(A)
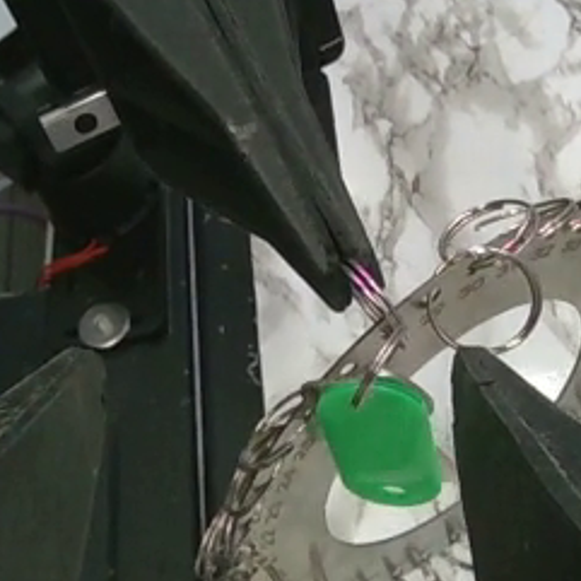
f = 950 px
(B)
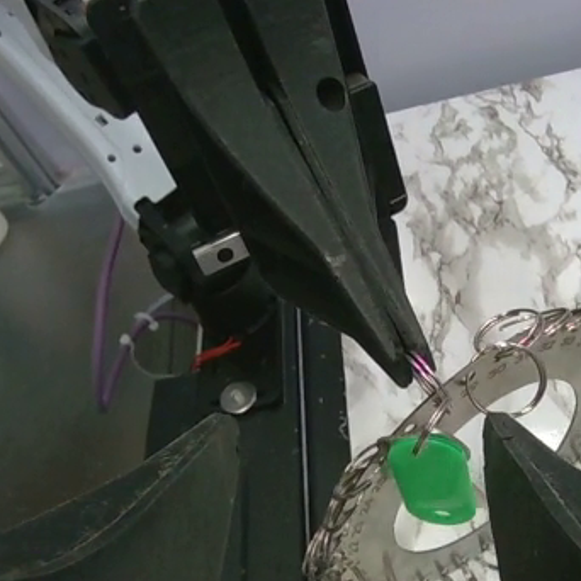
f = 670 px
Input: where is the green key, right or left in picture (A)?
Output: right
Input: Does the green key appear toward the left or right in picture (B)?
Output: right
